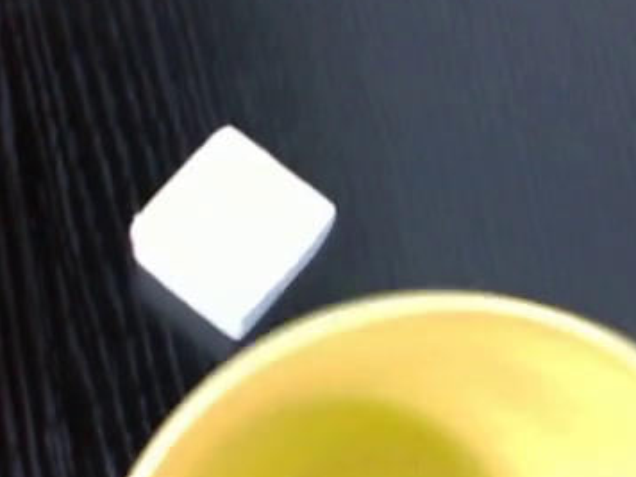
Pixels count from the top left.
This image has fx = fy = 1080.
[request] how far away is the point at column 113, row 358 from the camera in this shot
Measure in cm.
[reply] I'd say 28.5 cm.
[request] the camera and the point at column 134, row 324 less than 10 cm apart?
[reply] No
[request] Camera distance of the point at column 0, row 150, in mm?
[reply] About 299 mm from the camera.
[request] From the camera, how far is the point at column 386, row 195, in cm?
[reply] Roughly 31.5 cm from the viewpoint.
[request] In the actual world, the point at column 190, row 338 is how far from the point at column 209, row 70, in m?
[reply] That's roughly 0.080 m.
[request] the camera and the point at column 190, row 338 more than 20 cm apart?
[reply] Yes
